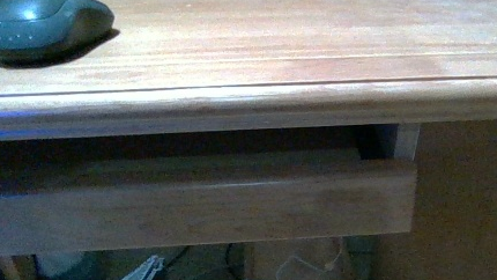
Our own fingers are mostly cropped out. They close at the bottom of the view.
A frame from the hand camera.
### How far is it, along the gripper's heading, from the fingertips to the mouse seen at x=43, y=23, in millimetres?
206 mm

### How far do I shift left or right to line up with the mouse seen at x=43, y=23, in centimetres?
left by 17.2 cm

